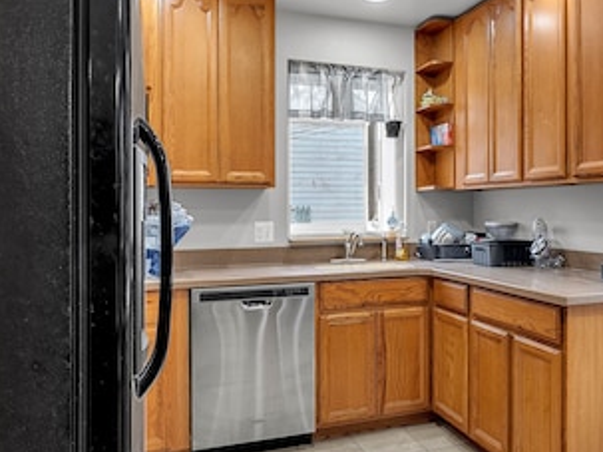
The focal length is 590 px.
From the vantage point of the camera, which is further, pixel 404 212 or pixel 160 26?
pixel 404 212

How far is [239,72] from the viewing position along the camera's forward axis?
11.5 ft

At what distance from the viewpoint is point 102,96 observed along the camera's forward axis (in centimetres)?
99

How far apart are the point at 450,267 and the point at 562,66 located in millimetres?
1257

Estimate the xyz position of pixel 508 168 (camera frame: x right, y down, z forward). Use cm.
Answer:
(114, -32, 311)

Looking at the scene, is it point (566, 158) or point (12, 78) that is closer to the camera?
point (12, 78)

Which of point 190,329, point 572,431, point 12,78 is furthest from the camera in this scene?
point 190,329

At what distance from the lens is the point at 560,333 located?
2204 mm

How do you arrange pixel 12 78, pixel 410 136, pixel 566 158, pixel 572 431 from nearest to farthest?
pixel 12 78 → pixel 572 431 → pixel 566 158 → pixel 410 136

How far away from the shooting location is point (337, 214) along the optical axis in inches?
159

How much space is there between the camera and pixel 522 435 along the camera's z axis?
2.46 metres

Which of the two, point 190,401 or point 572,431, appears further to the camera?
point 190,401

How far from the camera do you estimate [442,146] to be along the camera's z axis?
3839 millimetres

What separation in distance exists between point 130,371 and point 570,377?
1.76 m

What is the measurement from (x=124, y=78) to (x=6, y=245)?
1.01ft

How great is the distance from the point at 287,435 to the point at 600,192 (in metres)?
2.09

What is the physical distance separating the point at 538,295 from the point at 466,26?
1.98 metres

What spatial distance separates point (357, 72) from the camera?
398 cm

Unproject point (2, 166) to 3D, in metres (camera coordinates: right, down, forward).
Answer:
(-0.40, -0.08, 0.94)

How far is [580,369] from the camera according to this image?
7.10ft

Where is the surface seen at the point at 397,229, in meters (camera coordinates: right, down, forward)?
(0.67, 0.03, 4.03)

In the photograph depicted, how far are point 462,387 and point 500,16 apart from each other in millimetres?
2052

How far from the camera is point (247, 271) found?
11.2ft
